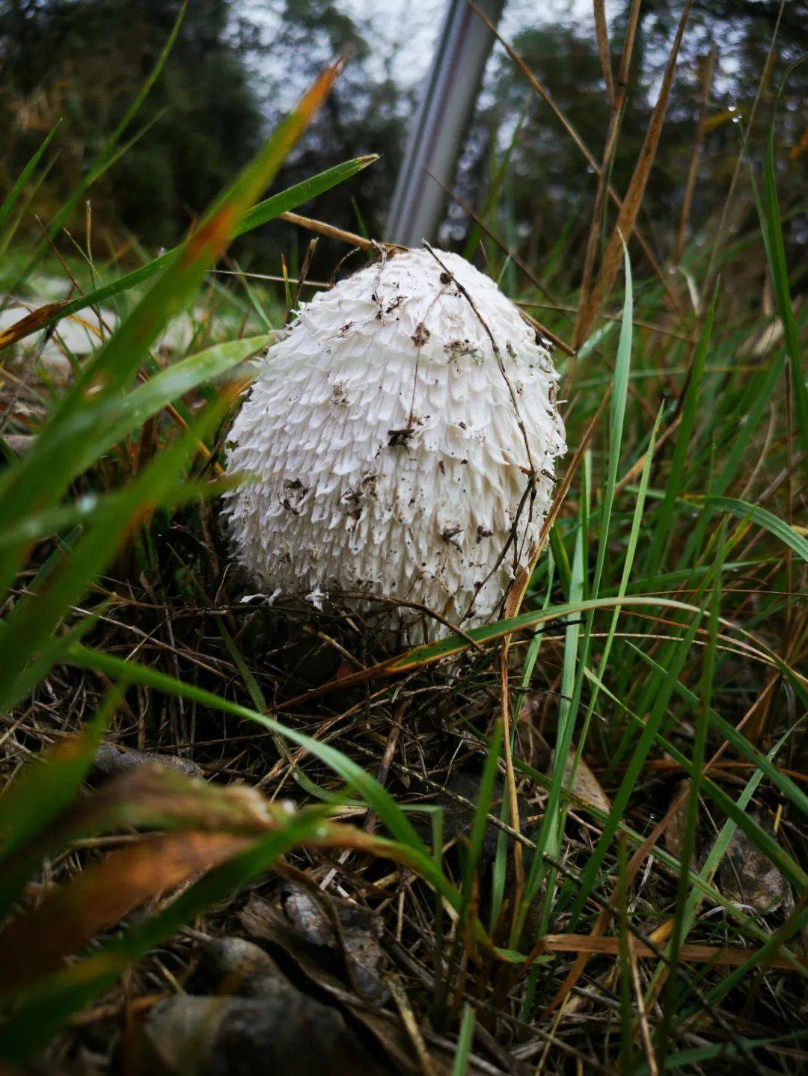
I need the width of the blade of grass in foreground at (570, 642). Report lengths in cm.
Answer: 0.5 centimetres
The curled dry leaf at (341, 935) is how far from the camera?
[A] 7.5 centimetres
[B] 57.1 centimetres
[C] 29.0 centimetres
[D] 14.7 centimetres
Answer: [D]
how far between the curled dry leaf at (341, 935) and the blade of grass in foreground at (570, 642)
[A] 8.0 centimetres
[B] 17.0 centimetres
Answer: [A]
